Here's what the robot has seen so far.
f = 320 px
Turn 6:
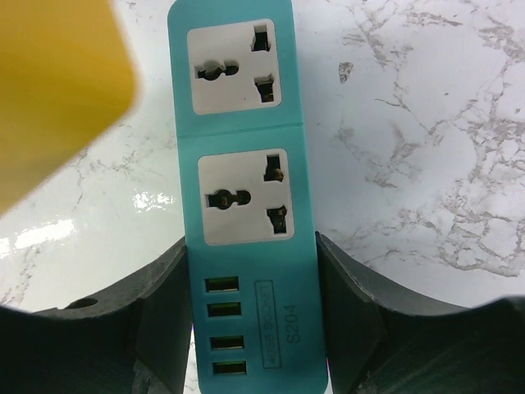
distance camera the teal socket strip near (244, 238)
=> approximately 11.8 centimeters
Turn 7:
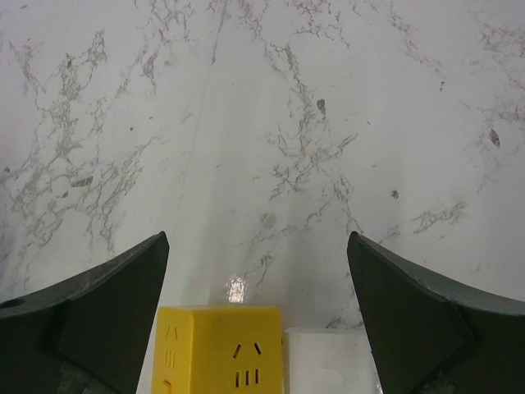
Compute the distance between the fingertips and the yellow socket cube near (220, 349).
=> approximately 6.6 centimeters
